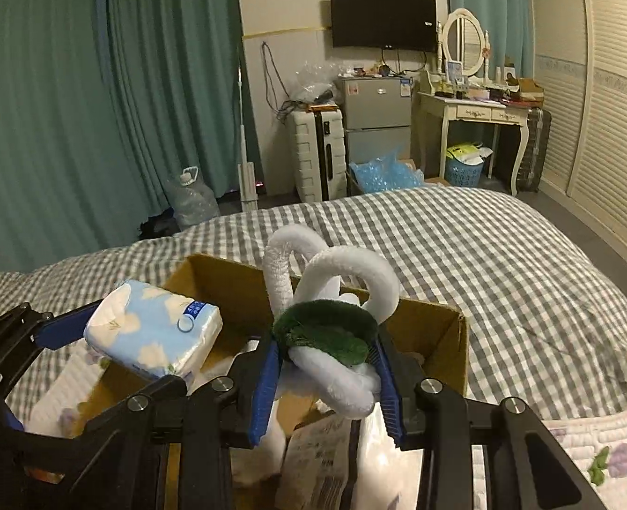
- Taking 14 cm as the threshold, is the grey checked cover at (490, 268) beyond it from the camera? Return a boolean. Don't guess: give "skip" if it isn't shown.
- True
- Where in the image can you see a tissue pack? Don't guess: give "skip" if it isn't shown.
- (154, 329)
